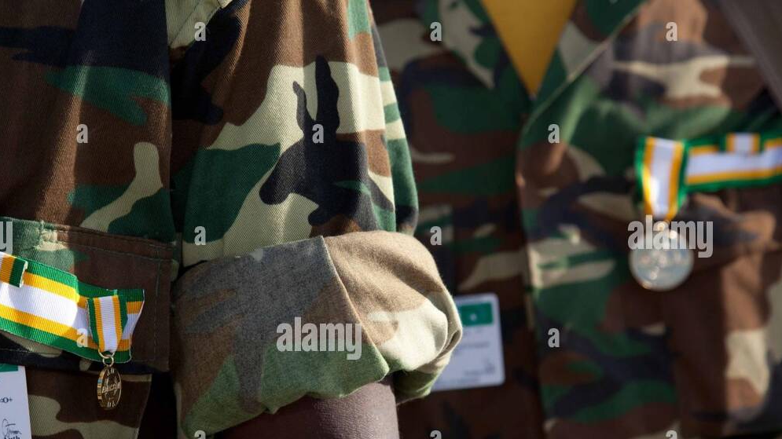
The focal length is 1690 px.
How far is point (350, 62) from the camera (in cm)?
75.1
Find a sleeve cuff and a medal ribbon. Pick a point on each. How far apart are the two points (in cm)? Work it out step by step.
Sleeve cuff: pixel (306, 327), depth ≈ 71.2 cm
Medal ribbon: pixel (13, 298), depth ≈ 73.7 cm
Offset across the image ≈ 12.9 cm
Depth offset = 73.7 - 71.2 = 2.5 cm
Straight-line distance = √(offset across the image² + depth offset²) = √(12.9² + 2.5²) = 13.1 cm
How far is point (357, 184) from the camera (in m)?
0.740
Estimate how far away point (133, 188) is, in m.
0.747
